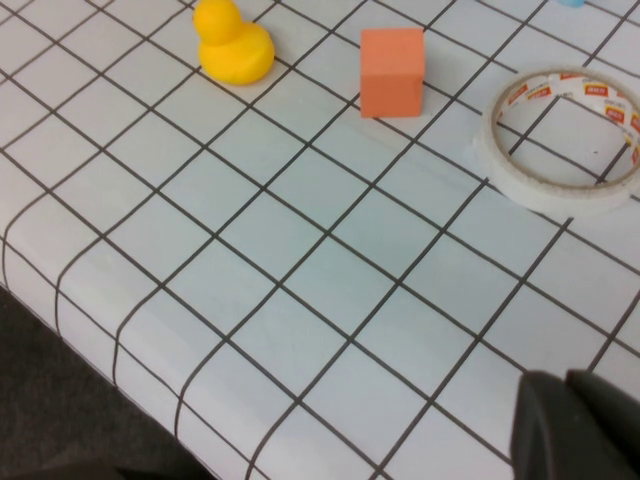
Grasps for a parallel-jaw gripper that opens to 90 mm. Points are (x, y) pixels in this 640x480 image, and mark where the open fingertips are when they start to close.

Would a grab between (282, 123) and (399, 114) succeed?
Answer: No

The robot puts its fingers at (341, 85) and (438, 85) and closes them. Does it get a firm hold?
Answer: Yes

